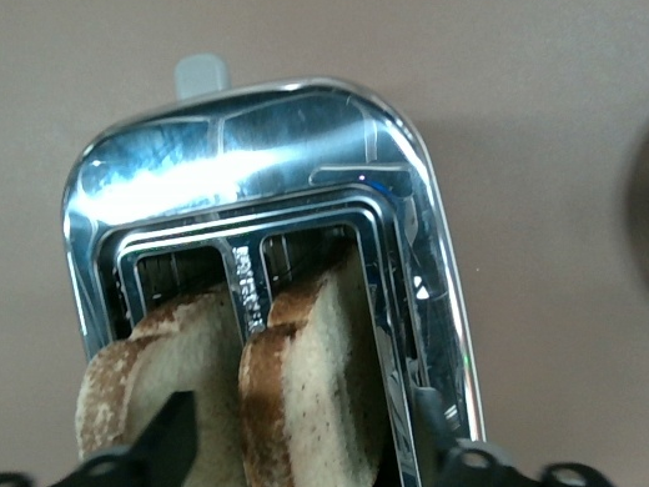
Measured from the camera, the spot at pixel [214, 452] is 18.7 centimetres away.
Measured from the camera, the spot at pixel [428, 49] is 33.0 centimetres away.
Measured from the camera, the spot at pixel [336, 290] is 19.2 centimetres away.
Measured from the camera, the spot at pixel [481, 462] is 10.9 centimetres away.
Measured from the camera, the spot at pixel [474, 3] is 32.0 centimetres away.
Measured from the camera, the spot at pixel [51, 391] is 42.2 centimetres away.
The spot at pixel [446, 284] lies at roughly 17.5 centimetres from the camera.
